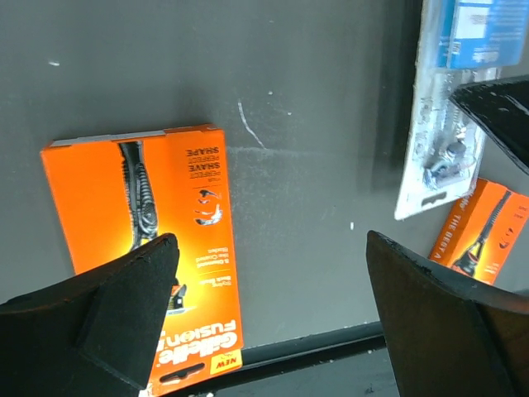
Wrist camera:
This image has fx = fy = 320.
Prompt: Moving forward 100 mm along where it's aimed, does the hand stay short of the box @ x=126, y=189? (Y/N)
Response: N.

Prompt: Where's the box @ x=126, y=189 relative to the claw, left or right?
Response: Left.

